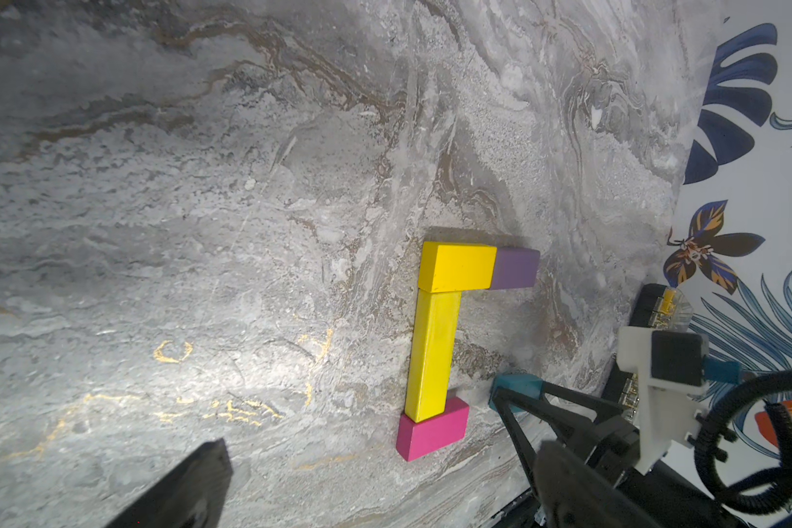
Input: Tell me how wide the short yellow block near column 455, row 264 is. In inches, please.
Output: 1.2 in
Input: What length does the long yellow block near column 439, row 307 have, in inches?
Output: 3.4 in
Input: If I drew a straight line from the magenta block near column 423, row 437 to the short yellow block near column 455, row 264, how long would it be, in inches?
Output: 4.7 in
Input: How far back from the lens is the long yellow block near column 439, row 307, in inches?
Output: 8.6 in
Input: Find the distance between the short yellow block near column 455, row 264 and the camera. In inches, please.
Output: 8.5 in
